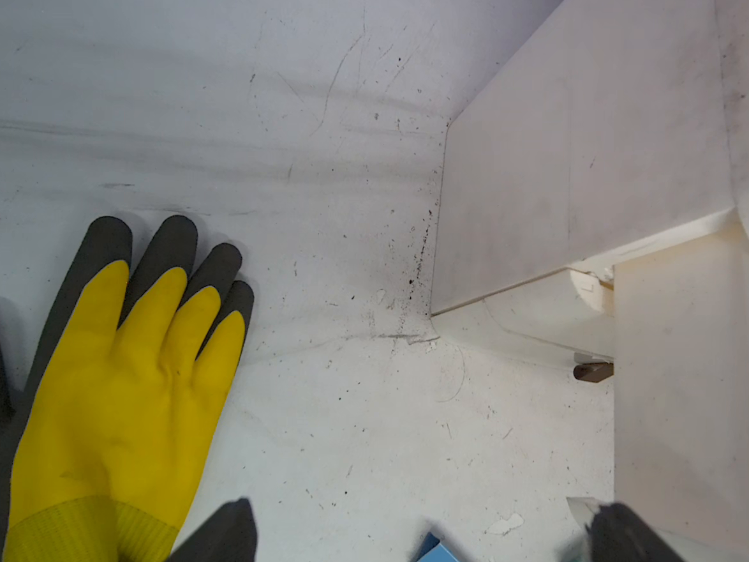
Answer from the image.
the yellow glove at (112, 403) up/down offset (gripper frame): 65 millimeters down
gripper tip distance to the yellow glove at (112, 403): 210 millimeters
